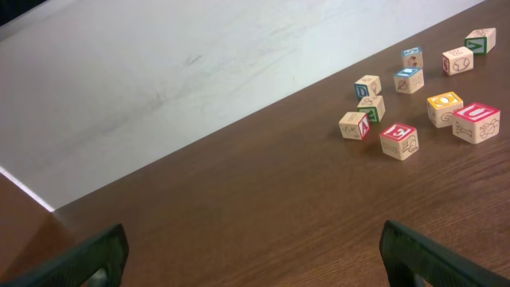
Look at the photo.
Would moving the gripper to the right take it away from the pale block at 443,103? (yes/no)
No
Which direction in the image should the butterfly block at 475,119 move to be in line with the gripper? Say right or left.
Left
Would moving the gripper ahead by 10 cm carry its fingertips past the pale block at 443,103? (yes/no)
No
